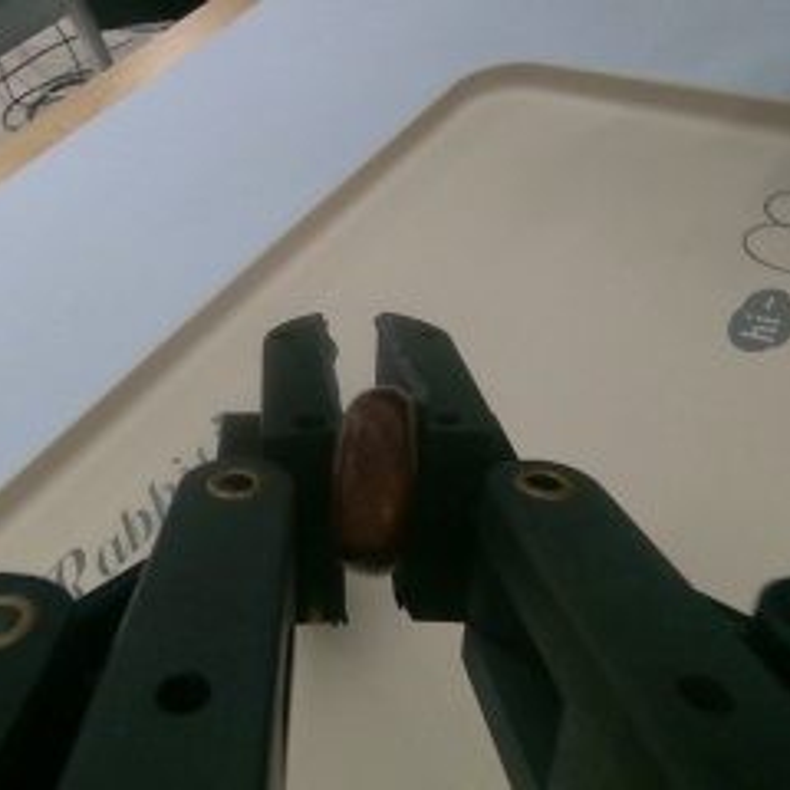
the small brown wooden spoon long side: 2.2 cm
lens-to-small brown wooden spoon distance: 8.5 cm
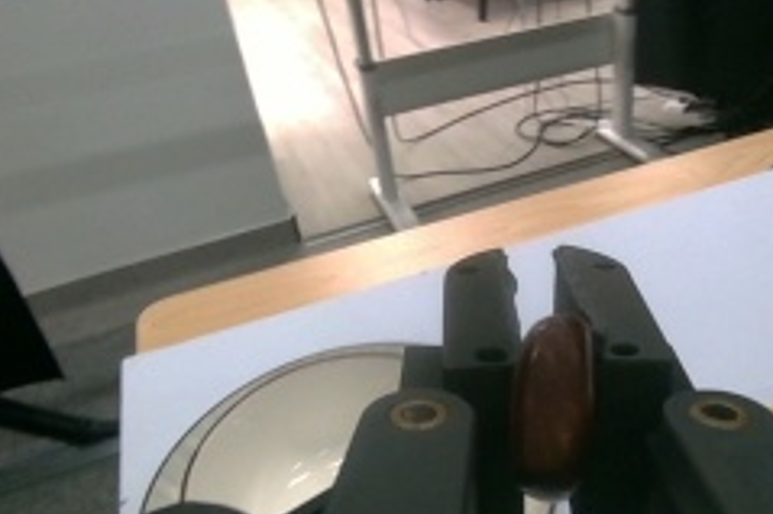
the brown wooden spoon long side: 2.3 cm
lens-to-brown wooden spoon distance: 8.5 cm
